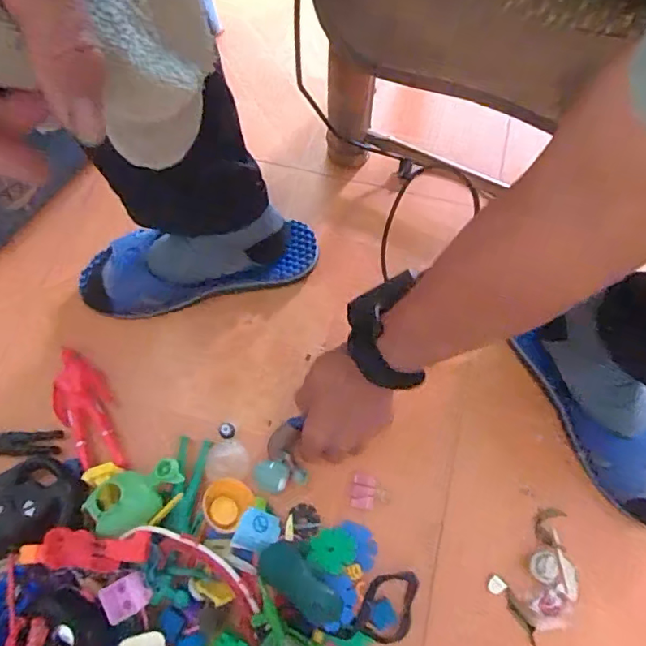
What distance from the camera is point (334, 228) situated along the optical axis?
63.3 centimetres

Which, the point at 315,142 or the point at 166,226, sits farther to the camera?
the point at 315,142

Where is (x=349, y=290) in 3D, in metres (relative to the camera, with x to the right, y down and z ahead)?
(0.031, -0.039, 0.608)

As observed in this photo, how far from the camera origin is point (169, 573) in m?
0.471

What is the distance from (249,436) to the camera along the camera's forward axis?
1.762 ft

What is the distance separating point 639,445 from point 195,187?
546mm

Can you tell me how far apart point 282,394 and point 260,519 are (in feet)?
0.425

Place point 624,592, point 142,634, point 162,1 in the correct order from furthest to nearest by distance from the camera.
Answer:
point 624,592, point 142,634, point 162,1

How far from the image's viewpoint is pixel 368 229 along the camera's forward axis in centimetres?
63.3

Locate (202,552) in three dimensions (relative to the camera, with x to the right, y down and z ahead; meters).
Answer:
(-0.109, 0.207, 0.468)

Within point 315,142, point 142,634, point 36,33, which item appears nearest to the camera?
point 36,33

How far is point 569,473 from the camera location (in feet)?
1.732

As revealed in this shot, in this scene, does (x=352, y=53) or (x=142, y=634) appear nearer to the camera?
(x=142, y=634)

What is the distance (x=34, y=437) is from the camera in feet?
1.717

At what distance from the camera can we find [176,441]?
1.741 ft

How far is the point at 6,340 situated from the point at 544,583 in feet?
2.004

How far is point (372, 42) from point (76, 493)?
508mm

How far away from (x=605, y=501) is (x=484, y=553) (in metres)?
0.135

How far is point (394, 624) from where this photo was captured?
18.34 inches

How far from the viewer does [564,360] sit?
527mm

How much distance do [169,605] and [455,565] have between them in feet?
0.873

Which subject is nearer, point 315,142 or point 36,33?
point 36,33

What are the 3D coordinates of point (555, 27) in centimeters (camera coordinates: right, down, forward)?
(18.2, -23.1, 40.5)
